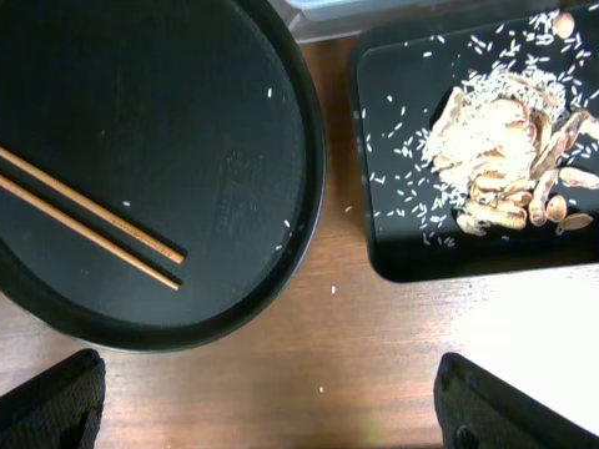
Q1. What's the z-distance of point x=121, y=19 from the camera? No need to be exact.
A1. 13 inches.

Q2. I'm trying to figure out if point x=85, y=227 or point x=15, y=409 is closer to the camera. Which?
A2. Point x=15, y=409.

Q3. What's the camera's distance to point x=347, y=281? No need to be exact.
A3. 15 inches.

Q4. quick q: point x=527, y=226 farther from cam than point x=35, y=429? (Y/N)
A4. Y.

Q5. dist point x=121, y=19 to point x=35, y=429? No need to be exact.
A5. 13 inches.

